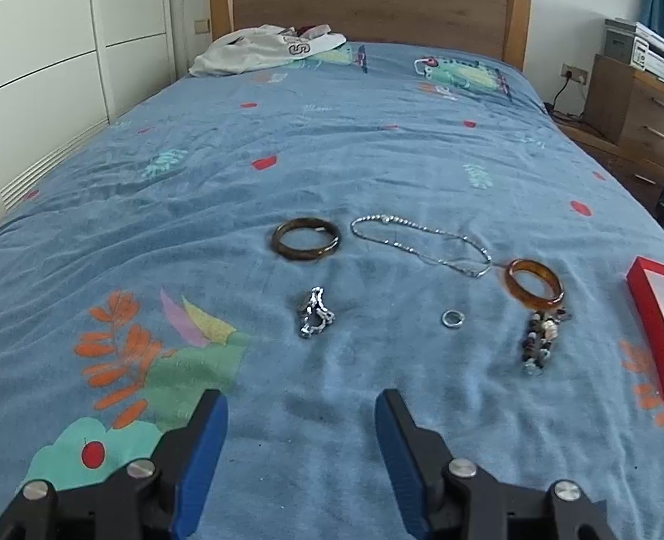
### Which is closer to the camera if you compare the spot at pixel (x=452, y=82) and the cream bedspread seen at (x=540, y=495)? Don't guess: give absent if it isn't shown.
absent

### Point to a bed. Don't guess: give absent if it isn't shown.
(x=367, y=147)

